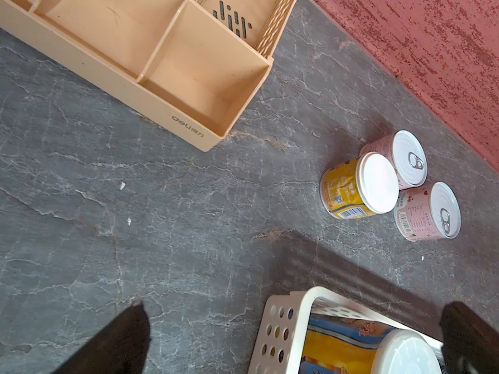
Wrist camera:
I need to line up with the pink can at pixel 411,159. How far sideways? A rough figure will do. Answer: 6 inches to the right
would 20 inches of forward travel leave the gripper short of the pink can at pixel 411,159 Answer: No
Say whether the arm needs to shift left or right to align with the yellow can at pixel 356,184. Answer: Right
